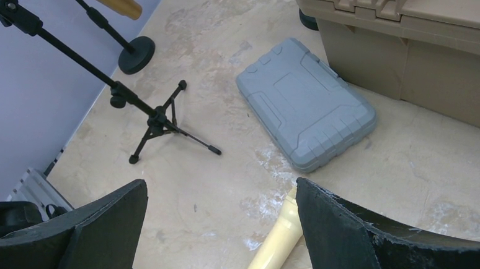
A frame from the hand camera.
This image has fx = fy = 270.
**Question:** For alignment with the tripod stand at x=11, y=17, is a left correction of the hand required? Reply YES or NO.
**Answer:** YES.

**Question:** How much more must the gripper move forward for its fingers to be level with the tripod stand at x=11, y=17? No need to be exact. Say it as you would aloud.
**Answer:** Twenty-one centimetres.

